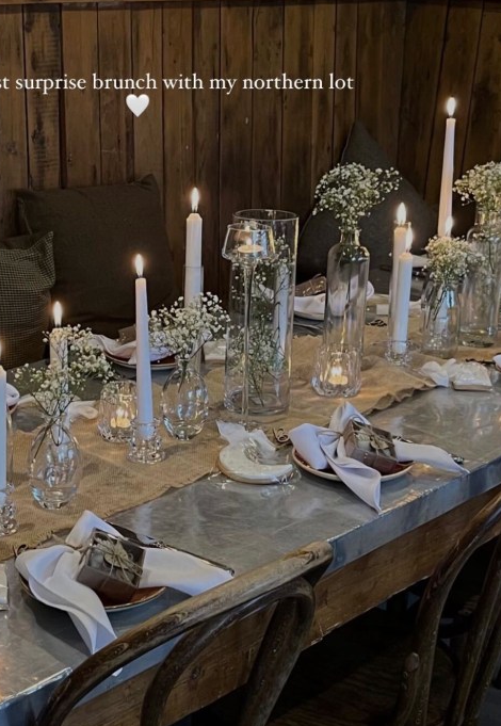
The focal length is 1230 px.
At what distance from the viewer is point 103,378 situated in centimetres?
229

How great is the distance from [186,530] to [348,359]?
26.9 inches

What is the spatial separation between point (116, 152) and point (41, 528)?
219cm

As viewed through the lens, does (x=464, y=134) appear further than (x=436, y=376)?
Yes

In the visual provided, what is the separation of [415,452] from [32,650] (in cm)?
81

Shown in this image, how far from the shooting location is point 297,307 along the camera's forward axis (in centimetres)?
284

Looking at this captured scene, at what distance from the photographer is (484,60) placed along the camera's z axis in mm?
4469

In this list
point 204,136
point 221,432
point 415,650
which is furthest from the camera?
point 204,136

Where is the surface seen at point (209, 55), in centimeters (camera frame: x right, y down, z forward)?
(-13, -97, 393)

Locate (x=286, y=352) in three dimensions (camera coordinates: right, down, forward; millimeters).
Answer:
(65, -19, 2247)

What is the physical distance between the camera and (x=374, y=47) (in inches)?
179

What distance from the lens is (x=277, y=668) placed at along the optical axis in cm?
148

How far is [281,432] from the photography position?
7.05ft

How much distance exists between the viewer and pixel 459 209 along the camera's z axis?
4.51 meters

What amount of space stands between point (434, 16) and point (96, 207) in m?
1.73

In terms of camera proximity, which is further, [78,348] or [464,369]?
[464,369]

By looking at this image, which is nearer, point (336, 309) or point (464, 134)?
point (336, 309)

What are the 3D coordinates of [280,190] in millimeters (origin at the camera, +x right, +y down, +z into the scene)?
(105, -600, 4300)

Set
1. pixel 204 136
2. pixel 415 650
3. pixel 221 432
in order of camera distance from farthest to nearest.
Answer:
pixel 204 136
pixel 221 432
pixel 415 650

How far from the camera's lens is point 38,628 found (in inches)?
58.7

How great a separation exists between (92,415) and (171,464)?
24 cm

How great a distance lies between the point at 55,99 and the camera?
3.54 m

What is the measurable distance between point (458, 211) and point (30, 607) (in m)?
3.27
